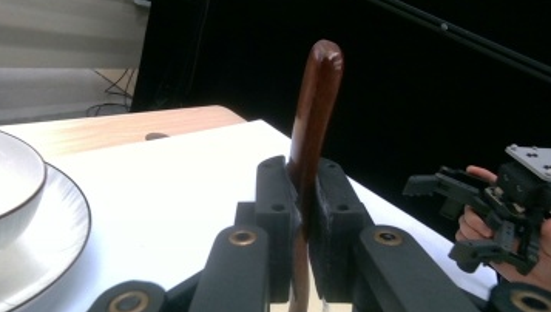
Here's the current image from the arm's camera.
Q: how far the handle seen at 314,124 from the spot at pixel 451,217
(A) 23.3 in (B) 15.7 in
A: (B) 15.7 in
Q: Find the depth of the handle seen at 314,124.
(A) 0.9 in (B) 3.4 in (C) 1.7 in (D) 0.4 in
A: (B) 3.4 in
Q: how far away is the spot at pixel 28,53 from the camera in this shot
(A) 18.0 in (B) 87.8 in (C) 30.6 in (D) 51.8 in
A: (D) 51.8 in
Q: Tell me the distance from the camera to the spot at pixel 451,217.
(A) 52.0 in (B) 24.1 in (C) 16.4 in (D) 35.4 in
A: (C) 16.4 in
Q: The spot at pixel 50,215 nearer to the lens than the spot at pixel 235,189?
(A) Yes (B) No
A: (A) Yes
Q: Which has the larger distance to the camera, the spot at pixel 59,252 or the spot at pixel 351,164?
(A) the spot at pixel 59,252 (B) the spot at pixel 351,164
A: (B) the spot at pixel 351,164
Q: depth of the spot at pixel 253,53
(A) 107.7 in (B) 58.6 in
A: (B) 58.6 in
